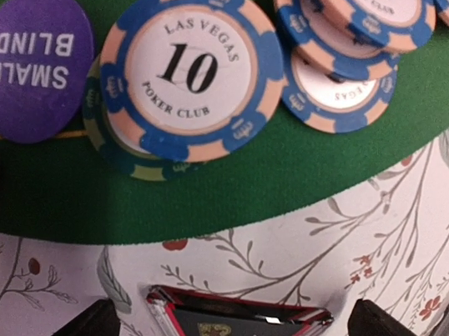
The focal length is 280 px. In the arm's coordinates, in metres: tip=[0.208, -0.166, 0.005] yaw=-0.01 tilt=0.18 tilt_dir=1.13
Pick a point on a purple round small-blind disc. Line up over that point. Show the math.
Purple round small-blind disc: at (33, 56)
Spot straight below the gripper: (234, 318)
Gap right in the picture: about -0.057 m
Gap up in the picture: about 0.090 m
Picture right, in the arm's axes = (cos(yaw), sin(yaw)) = (cos(-0.01), sin(-0.01)) = (1.000, -0.010)
Picture up, in the arm's axes = (-sin(yaw), cos(yaw)) = (0.010, 1.000)
Move = gap right * picture right + gap up * picture up = -0.057 * (1.000, -0.010) + 0.090 * (0.010, 1.000) = (-0.056, 0.091) m
Goal = tip + move = (0.208, -0.166) + (-0.056, 0.091) = (0.152, -0.075) m
Distance to move = sqrt((-0.056)^2 + 0.091^2) = 0.107 m
Lined up already (within 0.02 m)? 0.107 >= 0.02, so no
